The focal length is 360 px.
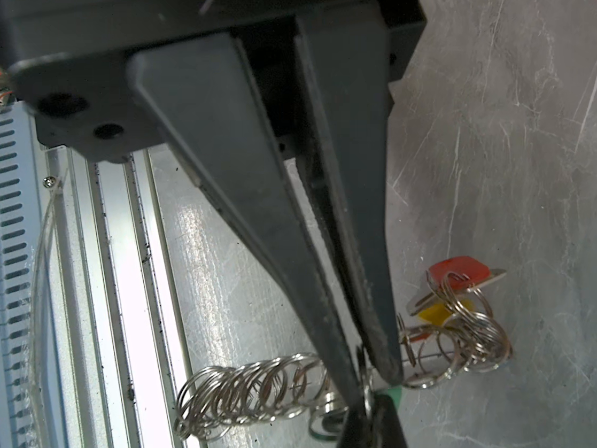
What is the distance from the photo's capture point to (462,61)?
1.095ft

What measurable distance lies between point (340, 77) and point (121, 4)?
1.63 inches

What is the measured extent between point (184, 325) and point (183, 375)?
0.113ft

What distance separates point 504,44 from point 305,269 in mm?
379

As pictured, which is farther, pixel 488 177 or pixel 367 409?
pixel 488 177

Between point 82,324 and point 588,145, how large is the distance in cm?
46.7

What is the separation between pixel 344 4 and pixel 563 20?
408 millimetres

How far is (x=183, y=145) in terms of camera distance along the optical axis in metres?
0.072

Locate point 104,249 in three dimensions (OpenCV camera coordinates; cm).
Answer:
(-15.6, 1.9, 34.3)

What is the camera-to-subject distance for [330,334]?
0.079 m

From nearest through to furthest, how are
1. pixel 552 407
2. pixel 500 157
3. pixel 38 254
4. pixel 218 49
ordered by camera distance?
1. pixel 218 49
2. pixel 552 407
3. pixel 500 157
4. pixel 38 254

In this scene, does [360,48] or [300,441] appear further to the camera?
[300,441]

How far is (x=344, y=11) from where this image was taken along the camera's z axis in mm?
74

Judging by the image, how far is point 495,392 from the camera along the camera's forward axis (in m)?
0.268

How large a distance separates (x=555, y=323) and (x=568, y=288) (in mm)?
31

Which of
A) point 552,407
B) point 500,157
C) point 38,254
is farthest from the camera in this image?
point 38,254

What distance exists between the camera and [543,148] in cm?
30.3

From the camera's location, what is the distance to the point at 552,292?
276 millimetres

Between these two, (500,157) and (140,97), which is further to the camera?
(500,157)

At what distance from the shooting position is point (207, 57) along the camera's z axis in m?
0.071

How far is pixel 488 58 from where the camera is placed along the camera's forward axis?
0.331 metres

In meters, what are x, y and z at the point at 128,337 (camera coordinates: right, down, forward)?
(-0.127, 0.082, 0.321)

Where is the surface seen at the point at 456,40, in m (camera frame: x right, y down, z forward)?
(0.164, -0.178, 0.340)
